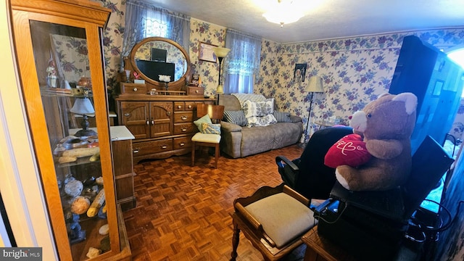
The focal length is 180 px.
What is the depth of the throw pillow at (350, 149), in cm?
68.3
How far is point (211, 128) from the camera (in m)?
2.797
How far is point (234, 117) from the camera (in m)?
3.285
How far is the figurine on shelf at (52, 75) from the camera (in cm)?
94.5
